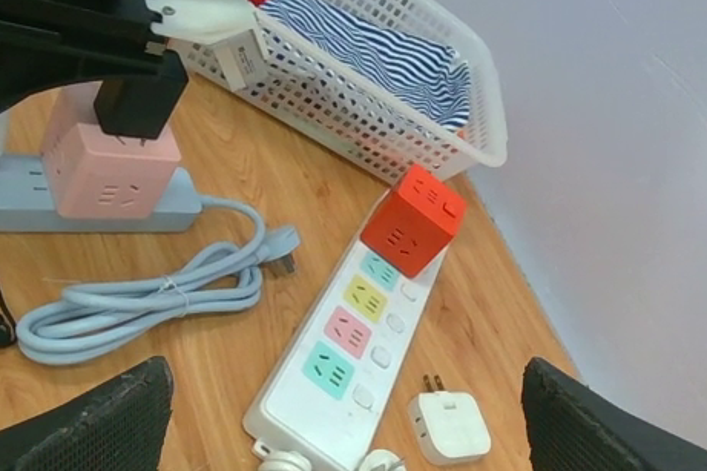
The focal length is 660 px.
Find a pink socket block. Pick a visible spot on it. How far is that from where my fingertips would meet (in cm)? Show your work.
Where the fingertips would meet: pixel (344, 372), depth: about 14.9 cm
Pink socket block: pixel (108, 171), depth: about 38.1 cm
Ahead = object depth - fingertip depth = 38.1 - 14.9 = 23.2 cm
Right of the fingertips: about -14.7 cm
Down from the fingertips: about -8.6 cm
Total distance = sqrt(ahead^2 + right^2 + down^2) = sqrt(23.2^2 + (-14.7)^2 + (-8.6)^2) = 28.8 cm
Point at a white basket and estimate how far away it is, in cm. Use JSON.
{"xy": [330, 102], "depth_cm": 59.0}
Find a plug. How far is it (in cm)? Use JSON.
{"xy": [447, 419], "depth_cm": 51.6}
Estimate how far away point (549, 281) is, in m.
0.753
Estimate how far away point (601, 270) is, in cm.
70.7
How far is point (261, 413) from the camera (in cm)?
40.6
